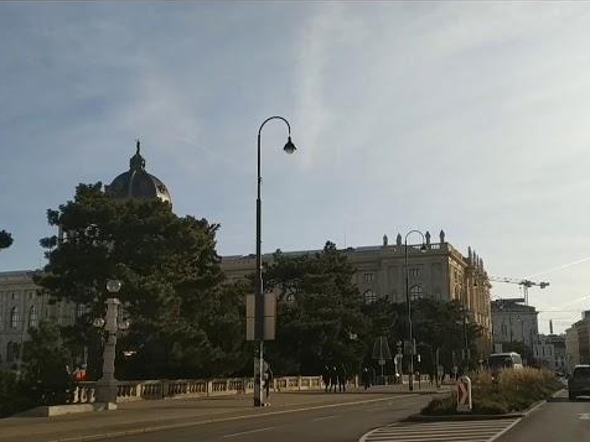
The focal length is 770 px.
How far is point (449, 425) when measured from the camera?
2068 cm

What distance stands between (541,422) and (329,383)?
39.6 m

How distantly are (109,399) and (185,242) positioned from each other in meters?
13.2

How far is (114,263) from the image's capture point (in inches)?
1539

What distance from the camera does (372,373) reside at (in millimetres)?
76939

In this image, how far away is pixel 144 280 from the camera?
37.6 m

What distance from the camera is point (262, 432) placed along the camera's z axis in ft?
62.1

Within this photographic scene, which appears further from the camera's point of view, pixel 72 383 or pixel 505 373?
pixel 505 373

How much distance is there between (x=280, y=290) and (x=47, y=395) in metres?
48.1

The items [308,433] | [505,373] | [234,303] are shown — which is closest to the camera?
[308,433]

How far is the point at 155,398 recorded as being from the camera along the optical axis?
36.8 metres

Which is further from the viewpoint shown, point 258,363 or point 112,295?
point 112,295

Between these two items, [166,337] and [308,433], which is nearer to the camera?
[308,433]

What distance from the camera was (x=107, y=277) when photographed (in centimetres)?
3904

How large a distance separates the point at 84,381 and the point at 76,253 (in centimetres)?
949

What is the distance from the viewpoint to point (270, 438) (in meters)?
16.9

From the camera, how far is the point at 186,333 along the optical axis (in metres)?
38.9

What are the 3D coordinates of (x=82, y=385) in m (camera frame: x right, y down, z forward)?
(-8.38, 6.51, 29.96)

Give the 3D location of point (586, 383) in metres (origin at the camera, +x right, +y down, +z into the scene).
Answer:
(13.47, 7.50, 36.01)

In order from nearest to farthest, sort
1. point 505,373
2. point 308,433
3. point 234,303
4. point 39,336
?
point 308,433, point 39,336, point 505,373, point 234,303

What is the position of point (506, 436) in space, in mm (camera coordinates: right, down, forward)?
(4588, 4689, 16868)

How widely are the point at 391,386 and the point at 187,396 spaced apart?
31.0m

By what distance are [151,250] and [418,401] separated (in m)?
15.3
